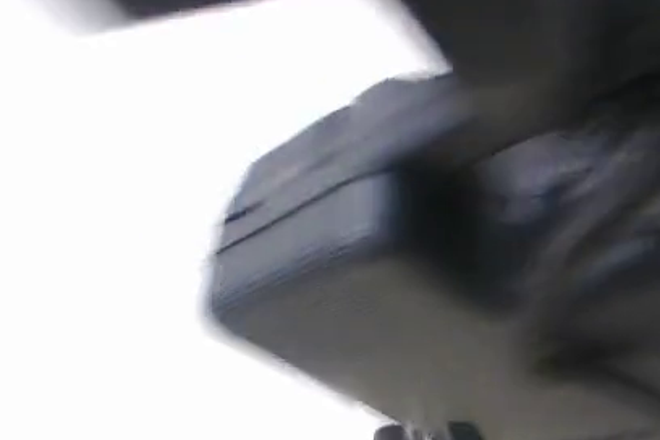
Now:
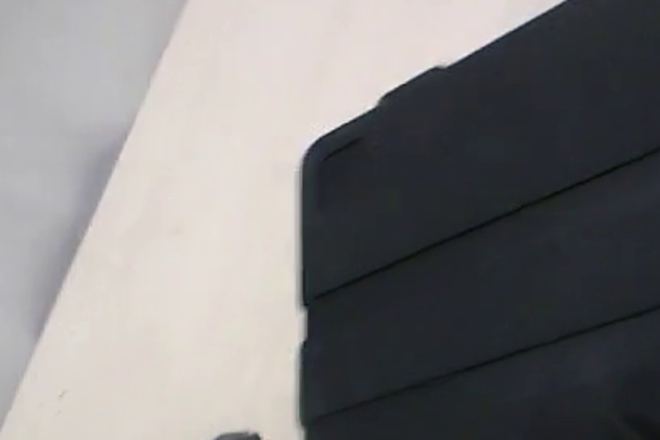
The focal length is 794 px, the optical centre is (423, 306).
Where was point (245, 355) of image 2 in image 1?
out of view
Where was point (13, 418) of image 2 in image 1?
out of view
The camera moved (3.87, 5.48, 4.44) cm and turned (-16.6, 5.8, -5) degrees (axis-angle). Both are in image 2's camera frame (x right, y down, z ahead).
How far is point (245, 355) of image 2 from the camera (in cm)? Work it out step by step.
Same point in image 1: out of view, so can't triangulate
Depth ≈ 33.4 cm
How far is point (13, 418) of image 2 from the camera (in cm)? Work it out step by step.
Same point in image 1: out of view, so can't triangulate
Depth ≈ 43.4 cm
